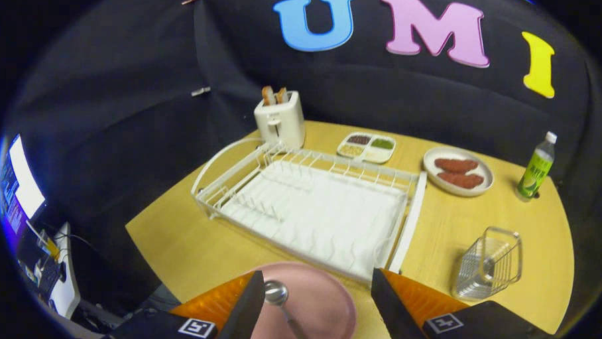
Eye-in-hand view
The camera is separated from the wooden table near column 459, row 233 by 31.4 cm.
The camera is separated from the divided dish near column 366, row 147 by 60.3 cm.
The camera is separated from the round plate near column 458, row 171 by 44.7 cm.
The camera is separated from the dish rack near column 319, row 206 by 43.5 cm.
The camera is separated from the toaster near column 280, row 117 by 56.4 cm.
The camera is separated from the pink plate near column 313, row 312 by 24.3 cm.
